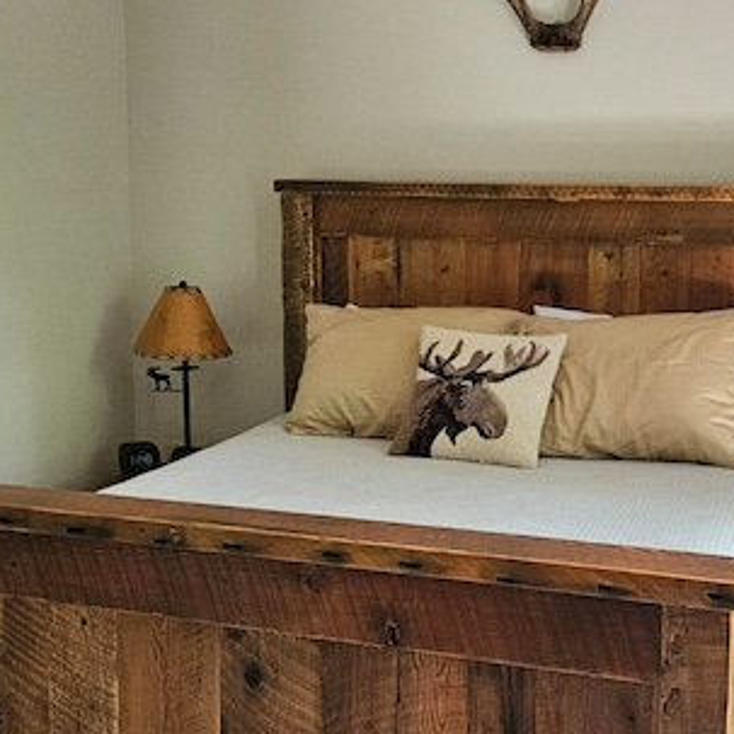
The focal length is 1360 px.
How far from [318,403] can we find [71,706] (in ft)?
5.03

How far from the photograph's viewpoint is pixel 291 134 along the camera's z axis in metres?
4.10

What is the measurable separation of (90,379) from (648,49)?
190cm

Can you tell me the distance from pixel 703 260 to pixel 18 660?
215 centimetres

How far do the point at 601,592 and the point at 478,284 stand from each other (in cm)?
217

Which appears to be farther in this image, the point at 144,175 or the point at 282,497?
the point at 144,175

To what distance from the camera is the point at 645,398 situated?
3.19 meters

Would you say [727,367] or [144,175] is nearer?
[727,367]

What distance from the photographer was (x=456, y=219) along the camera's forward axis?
3809 mm

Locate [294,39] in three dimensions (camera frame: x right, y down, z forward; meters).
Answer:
(-0.21, -0.96, 4.05)

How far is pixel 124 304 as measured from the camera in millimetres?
4312

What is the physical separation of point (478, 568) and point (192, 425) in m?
2.72

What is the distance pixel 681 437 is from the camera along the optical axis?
124 inches

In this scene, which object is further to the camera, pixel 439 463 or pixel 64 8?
pixel 64 8

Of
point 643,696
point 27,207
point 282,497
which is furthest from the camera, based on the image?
point 27,207

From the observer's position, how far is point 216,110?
13.7ft

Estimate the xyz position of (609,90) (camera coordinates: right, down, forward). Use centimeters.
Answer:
(66, -76, 374)

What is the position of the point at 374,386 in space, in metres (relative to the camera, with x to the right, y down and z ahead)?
(0.02, 0.05, 3.46)

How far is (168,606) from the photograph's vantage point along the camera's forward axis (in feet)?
6.46

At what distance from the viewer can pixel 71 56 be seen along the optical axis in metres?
4.02

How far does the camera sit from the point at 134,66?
4.26m

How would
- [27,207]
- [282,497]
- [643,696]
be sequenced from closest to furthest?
1. [643,696]
2. [282,497]
3. [27,207]

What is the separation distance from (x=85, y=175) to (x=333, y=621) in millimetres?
2537
